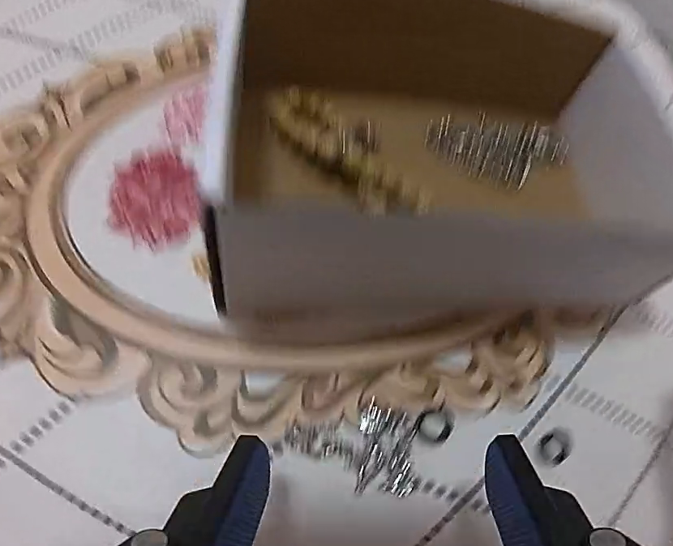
the point at 537,454 z distance from camera (inches) = 7
farther from camera (the point at 477,496 vs the point at 443,80) = point at 443,80
depth to the point at 631,506 (inches) = 6
est. distance the point at 98,347 to the point at 537,454 (inches) = 7
camera-to-point at 254,298 distance (inches) = 6
